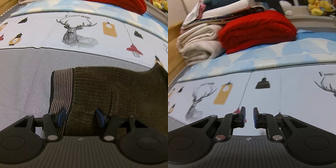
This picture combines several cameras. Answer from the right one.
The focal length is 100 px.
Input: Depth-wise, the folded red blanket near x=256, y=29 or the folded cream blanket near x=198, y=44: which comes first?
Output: the folded red blanket
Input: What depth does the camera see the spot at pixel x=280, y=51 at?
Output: 52.9 cm
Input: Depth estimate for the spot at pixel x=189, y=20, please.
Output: 63.6 cm
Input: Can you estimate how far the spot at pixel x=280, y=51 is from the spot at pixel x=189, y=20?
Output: 88.7 cm
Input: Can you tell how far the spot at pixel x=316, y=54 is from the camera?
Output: 40.6 cm
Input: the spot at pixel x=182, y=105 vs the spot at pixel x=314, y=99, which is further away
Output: the spot at pixel x=182, y=105
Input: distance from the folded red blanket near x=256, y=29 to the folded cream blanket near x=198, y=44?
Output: 51.3 cm
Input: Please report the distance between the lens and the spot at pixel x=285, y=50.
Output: 51.8 cm
